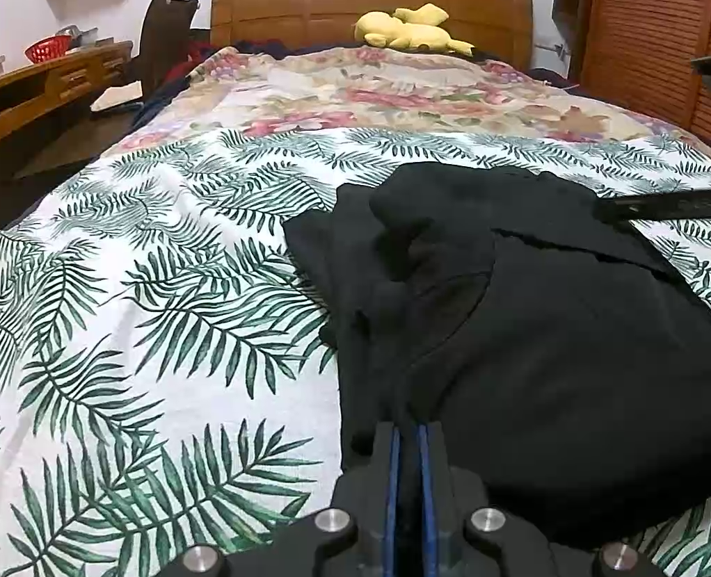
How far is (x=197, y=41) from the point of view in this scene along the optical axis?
4.765 feet

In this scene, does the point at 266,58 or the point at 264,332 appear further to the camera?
the point at 266,58

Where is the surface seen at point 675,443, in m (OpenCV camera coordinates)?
(0.122, 0.058, 0.123)

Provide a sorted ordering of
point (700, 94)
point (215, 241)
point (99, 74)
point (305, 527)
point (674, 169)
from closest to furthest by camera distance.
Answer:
1. point (305, 527)
2. point (215, 241)
3. point (674, 169)
4. point (700, 94)
5. point (99, 74)

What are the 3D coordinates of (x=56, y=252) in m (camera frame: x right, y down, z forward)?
(-0.285, -0.041, 0.331)

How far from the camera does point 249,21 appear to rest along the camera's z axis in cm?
158.9

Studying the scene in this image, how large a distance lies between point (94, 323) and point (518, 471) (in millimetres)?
270

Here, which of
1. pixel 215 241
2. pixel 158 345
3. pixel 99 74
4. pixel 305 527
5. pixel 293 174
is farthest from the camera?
pixel 99 74

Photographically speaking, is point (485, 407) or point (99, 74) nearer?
point (485, 407)

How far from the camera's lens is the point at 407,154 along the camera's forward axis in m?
0.584

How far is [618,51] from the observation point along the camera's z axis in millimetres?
1236

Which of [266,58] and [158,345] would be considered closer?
[158,345]

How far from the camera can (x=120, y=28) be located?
62.46 inches

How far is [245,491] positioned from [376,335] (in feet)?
0.295

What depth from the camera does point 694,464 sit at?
12.0 cm

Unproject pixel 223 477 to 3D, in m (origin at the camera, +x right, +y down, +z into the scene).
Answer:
(-0.061, 0.082, 0.171)

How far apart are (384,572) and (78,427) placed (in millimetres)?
196

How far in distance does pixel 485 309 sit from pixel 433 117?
737 mm

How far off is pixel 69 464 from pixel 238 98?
3.450 ft

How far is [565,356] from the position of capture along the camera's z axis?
153 mm

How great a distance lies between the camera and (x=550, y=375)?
0.487ft

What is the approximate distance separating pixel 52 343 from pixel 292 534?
24.5cm

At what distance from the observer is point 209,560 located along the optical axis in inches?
2.44
